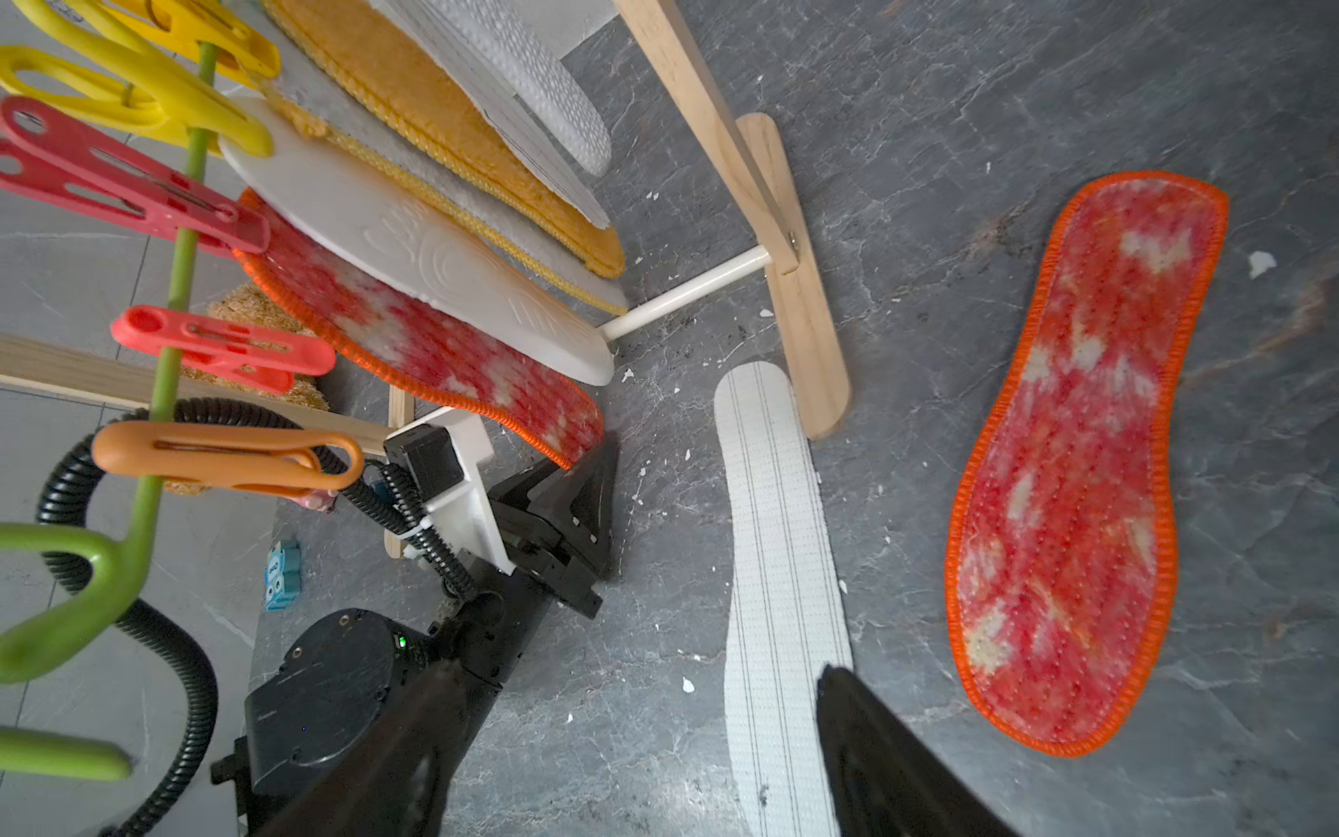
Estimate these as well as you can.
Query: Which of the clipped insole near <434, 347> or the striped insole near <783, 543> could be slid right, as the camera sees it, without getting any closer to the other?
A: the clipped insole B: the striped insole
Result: B
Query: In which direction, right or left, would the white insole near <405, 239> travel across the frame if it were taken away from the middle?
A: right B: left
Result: B
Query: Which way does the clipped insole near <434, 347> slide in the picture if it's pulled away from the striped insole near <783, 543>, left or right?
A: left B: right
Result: A
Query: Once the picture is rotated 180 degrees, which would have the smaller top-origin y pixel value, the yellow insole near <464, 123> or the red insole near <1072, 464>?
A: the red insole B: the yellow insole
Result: A
